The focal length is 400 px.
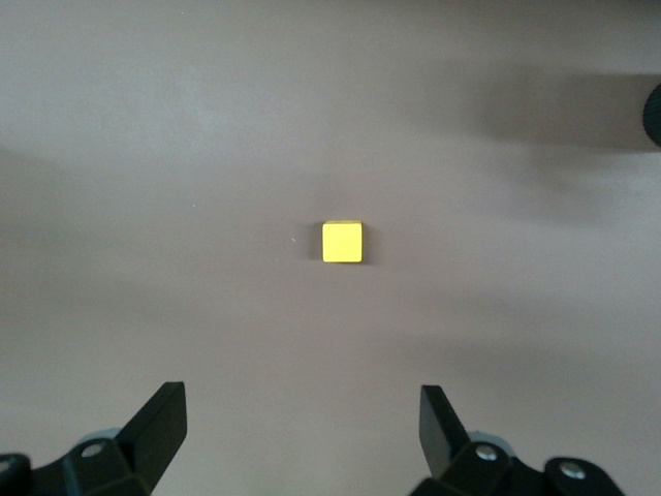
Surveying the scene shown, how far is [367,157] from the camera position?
0.54m

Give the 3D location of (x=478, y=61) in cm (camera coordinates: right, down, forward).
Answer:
(18.9, -24.4, 51.5)

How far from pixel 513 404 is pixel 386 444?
198 millimetres

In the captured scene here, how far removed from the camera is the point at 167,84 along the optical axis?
542 mm

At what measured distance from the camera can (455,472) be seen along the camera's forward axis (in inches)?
3.89

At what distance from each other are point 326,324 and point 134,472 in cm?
47.1

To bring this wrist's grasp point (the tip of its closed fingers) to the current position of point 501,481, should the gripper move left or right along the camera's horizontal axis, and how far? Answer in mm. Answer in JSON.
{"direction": "right", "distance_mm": 51}

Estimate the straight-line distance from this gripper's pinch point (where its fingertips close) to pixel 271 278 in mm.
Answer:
420

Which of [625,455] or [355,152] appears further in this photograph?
[625,455]

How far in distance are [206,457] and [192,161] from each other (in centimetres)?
45.7

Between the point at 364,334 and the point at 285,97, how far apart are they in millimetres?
348

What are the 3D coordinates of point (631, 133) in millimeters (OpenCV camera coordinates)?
(391, -152, 519)

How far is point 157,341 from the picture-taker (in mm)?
602

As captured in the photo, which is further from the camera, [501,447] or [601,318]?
[601,318]

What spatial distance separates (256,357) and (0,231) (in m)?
0.42

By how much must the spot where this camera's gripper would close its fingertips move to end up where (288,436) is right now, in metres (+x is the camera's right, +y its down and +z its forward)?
(-0.058, 0.229, 0.450)

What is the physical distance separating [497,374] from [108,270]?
59.1cm

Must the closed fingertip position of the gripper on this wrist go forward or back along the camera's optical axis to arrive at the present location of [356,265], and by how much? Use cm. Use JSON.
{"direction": "forward", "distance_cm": 40.3}

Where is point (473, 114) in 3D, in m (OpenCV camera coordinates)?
(0.186, -0.179, 0.526)

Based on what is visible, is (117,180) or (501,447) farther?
(117,180)

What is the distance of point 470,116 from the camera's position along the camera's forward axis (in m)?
0.53

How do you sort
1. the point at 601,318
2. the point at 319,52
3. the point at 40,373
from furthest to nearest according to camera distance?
the point at 40,373 → the point at 601,318 → the point at 319,52

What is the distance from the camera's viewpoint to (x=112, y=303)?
1.956ft

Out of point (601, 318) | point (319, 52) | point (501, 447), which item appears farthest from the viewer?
point (601, 318)

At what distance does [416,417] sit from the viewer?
0.60 meters

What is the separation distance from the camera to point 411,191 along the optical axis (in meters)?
0.55

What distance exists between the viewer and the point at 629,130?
20.40 inches
